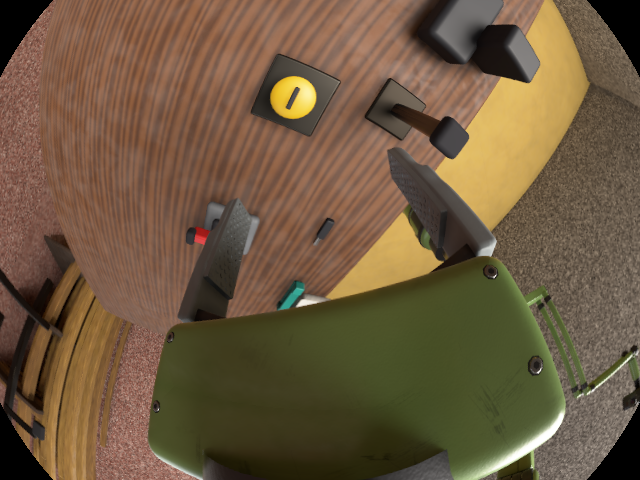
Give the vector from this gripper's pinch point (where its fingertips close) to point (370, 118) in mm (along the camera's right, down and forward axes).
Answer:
(72, -127, 113)

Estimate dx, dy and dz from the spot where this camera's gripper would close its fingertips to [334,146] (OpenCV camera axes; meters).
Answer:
(0.025, -0.097, 0.147)

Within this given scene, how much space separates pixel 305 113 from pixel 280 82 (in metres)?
0.047

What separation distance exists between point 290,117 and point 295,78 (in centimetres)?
4.7

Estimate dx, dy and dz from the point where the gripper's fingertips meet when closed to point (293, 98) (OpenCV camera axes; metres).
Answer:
(-0.025, -0.116, 0.057)

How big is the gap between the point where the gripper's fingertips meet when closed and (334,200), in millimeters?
214

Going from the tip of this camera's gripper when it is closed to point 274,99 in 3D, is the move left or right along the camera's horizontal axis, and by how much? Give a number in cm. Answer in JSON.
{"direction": "left", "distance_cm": 4.6}

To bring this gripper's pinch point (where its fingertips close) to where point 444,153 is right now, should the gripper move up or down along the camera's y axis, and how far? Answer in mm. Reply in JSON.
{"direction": "up", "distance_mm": 39}

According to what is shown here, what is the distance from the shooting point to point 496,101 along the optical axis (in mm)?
770

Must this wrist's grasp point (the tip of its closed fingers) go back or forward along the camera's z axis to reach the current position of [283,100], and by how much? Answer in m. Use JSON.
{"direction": "forward", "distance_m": 0.060}

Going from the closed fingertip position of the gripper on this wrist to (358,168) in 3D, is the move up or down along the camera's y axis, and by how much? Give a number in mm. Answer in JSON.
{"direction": "up", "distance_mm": 73}

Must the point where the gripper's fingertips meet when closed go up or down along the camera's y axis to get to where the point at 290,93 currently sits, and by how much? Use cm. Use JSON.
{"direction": "up", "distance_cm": 12.3}

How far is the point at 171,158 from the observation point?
27.0cm

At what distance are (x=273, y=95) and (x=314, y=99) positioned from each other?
46 mm

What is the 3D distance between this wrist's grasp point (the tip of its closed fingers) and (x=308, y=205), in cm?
21.6

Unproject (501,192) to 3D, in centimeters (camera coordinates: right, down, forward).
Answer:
(138.1, -36.1, 121.1)

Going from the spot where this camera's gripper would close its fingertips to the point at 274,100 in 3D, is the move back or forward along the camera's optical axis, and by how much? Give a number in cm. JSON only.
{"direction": "forward", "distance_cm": 6.0}

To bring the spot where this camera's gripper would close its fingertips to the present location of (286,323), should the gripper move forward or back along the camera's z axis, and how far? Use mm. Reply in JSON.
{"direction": "back", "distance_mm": 93}

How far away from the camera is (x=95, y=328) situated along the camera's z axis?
2.508ft

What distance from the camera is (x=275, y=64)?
0.650ft
